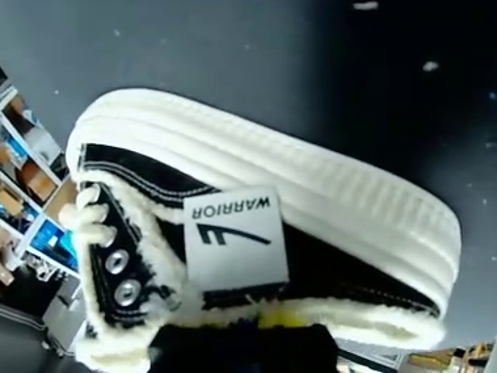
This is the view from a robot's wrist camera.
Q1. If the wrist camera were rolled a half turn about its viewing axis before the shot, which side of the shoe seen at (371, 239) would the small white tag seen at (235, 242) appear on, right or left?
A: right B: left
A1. A: right

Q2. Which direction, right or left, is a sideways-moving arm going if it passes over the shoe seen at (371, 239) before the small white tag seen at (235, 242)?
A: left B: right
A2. A: left

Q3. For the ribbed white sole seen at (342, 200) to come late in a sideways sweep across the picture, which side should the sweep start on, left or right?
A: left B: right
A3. A: left

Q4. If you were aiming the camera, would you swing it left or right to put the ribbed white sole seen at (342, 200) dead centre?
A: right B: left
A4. A: right

